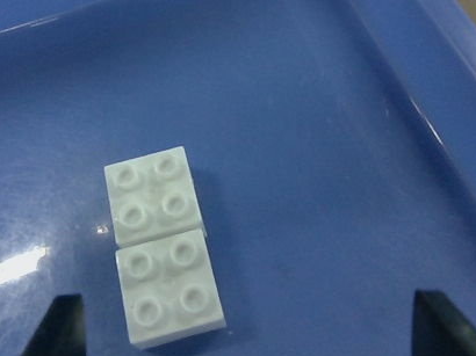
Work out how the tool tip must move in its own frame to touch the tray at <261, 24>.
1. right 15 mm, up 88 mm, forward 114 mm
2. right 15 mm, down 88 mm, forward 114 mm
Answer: 1.
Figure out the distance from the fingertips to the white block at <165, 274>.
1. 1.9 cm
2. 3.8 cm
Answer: 2.
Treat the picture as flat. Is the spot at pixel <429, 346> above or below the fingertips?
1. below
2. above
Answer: 1.
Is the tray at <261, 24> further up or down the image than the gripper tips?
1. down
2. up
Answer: 2.
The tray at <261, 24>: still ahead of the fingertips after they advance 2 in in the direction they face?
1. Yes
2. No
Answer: 1.
